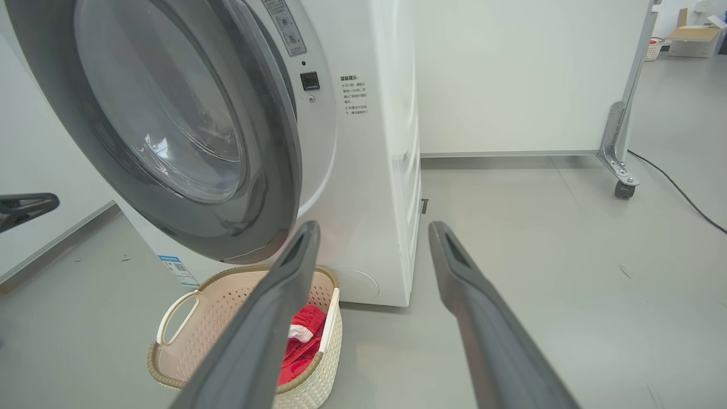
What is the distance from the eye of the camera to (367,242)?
0.46 meters

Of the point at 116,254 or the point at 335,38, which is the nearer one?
the point at 335,38

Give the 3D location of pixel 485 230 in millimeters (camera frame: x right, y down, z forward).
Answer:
(329, 71, 727)

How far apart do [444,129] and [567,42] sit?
1.289ft

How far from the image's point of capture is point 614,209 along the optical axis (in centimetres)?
71.0

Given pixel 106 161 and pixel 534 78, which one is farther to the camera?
pixel 534 78

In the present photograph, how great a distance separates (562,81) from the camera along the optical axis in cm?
77.6

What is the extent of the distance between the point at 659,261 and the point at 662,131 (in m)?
0.78

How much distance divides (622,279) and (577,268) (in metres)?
0.08

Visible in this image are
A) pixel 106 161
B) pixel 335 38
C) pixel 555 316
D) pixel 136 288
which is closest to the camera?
pixel 335 38

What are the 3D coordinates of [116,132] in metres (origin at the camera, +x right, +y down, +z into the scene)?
(-0.336, -0.097, 0.377)

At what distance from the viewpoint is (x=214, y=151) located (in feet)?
1.36

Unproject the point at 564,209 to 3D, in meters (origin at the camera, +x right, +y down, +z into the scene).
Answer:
(0.555, 0.017, 0.744)

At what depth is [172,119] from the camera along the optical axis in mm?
395

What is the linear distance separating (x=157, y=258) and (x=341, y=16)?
3.009 ft

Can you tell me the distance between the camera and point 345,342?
1.731ft

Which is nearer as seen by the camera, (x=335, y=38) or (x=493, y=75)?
(x=335, y=38)

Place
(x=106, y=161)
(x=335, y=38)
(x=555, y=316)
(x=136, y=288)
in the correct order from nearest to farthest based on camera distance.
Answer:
(x=335, y=38) < (x=106, y=161) < (x=555, y=316) < (x=136, y=288)

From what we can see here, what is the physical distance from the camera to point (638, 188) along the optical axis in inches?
29.67

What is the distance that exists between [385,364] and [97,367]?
61.7 centimetres

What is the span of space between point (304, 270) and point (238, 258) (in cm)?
34.7

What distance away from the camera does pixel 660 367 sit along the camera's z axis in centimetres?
40.2

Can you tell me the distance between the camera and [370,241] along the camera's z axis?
450 mm
